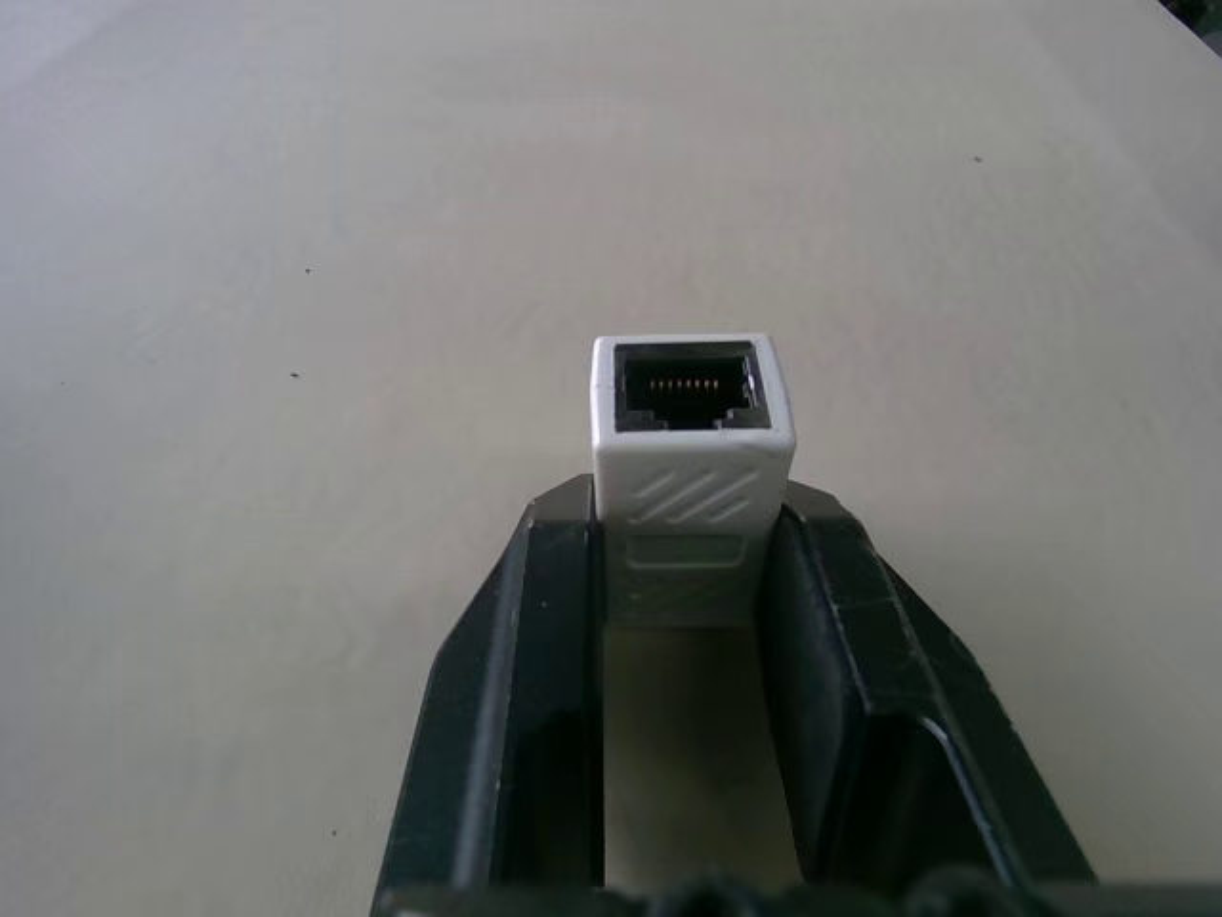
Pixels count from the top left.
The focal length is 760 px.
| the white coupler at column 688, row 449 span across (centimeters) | 2.0 |
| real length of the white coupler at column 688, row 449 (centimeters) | 3.5 |
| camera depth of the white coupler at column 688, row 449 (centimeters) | 7.5 |
